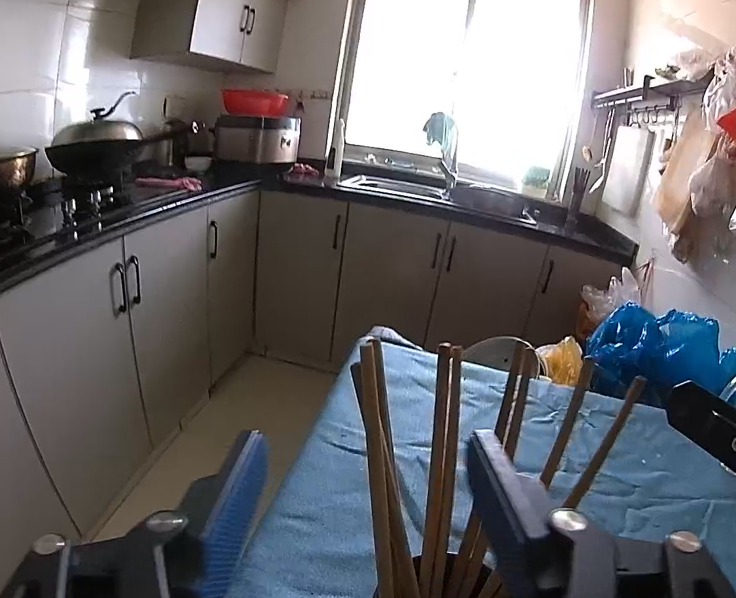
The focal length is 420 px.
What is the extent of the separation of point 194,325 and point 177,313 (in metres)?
0.118

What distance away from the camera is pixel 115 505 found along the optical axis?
3.032ft

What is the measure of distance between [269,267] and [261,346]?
377mm

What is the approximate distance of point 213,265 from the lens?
1.321 m

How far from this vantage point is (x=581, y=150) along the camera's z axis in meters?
1.662

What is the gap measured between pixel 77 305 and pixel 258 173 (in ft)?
3.129

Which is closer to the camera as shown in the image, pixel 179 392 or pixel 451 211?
pixel 179 392

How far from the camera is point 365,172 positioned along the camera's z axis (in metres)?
1.948

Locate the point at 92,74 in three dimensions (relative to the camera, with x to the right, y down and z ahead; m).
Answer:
(-0.963, -0.817, 1.084)

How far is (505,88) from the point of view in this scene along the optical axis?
1.769 meters

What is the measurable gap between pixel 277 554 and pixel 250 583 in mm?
34

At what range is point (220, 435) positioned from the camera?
1314 millimetres

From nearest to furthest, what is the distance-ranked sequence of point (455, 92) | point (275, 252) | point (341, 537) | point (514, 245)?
point (341, 537) < point (514, 245) < point (275, 252) < point (455, 92)

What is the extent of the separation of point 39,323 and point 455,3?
83.64 inches

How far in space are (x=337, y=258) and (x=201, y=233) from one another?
54.4 cm

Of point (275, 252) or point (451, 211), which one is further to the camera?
point (275, 252)

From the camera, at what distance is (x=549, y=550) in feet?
0.214

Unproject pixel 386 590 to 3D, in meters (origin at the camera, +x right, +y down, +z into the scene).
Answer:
(0.009, 0.139, 0.165)

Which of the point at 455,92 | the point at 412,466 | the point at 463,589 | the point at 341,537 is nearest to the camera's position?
the point at 463,589

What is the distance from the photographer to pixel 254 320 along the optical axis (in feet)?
5.777

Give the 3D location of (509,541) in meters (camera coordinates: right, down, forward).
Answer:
(0.030, 0.049, 0.072)

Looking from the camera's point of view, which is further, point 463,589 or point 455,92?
point 455,92

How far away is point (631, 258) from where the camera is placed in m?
1.313
